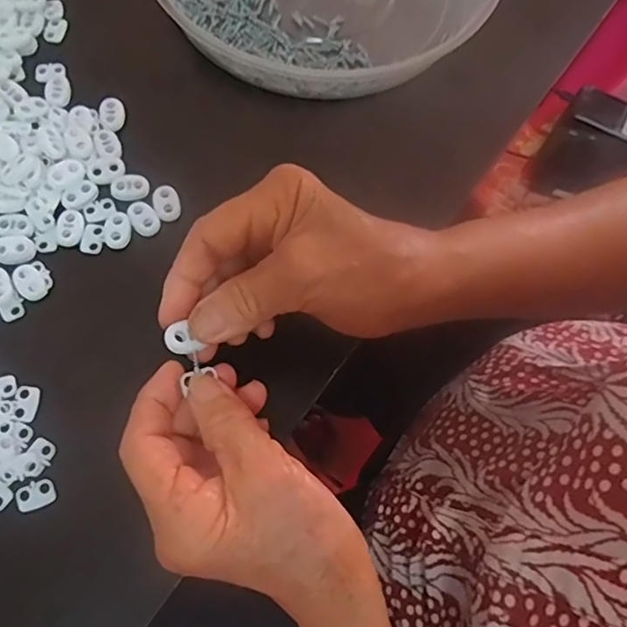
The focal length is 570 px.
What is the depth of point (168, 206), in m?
0.334
